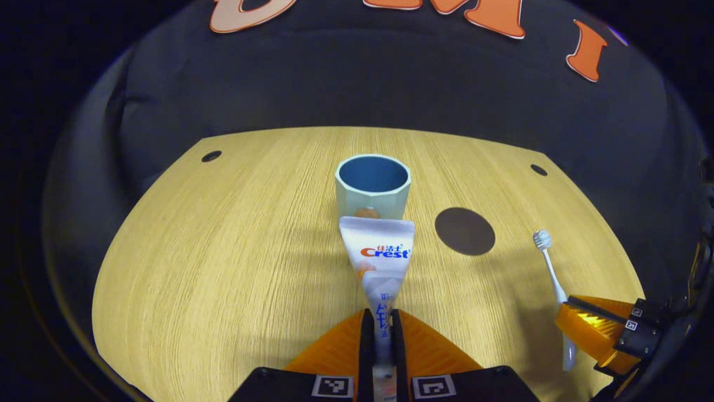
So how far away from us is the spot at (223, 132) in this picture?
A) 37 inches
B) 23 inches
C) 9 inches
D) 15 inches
B
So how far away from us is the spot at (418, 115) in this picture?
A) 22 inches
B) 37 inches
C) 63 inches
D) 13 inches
A
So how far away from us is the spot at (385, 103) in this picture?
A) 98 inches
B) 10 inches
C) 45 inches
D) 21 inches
D
